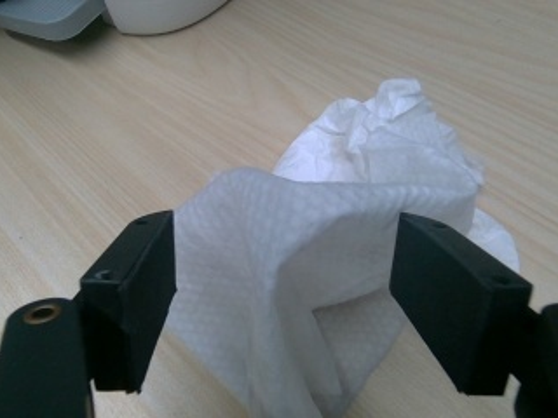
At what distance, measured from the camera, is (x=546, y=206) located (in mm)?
175

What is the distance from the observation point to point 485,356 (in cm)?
7.1

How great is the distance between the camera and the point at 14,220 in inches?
6.20

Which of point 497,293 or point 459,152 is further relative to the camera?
point 459,152

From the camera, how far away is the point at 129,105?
195mm

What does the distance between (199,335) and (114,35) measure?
19.0cm

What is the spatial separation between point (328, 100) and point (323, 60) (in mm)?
32

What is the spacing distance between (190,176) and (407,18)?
0.568ft

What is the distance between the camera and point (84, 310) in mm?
64

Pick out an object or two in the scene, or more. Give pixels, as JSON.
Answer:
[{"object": "towel", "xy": [314, 262]}]

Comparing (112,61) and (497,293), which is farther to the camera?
(112,61)

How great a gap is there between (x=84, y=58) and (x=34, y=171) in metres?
0.082

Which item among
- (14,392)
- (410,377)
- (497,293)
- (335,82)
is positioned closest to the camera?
(14,392)

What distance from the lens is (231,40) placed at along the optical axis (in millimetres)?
225

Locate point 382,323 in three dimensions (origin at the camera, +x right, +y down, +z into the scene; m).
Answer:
(0.038, 0.042, 0.144)

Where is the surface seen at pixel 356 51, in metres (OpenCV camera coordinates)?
(0.045, -0.092, 0.224)

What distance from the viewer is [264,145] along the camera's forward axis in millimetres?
185

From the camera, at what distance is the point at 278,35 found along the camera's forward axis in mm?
229
